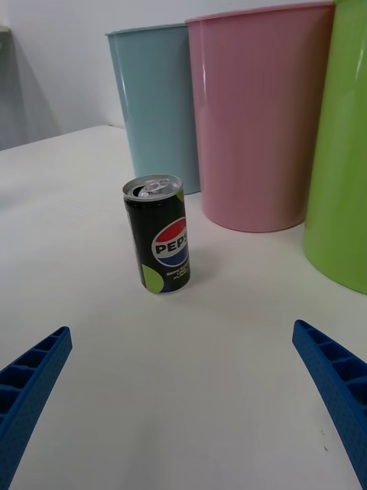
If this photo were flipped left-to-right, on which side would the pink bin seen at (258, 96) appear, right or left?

left

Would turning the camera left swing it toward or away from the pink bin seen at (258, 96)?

away from

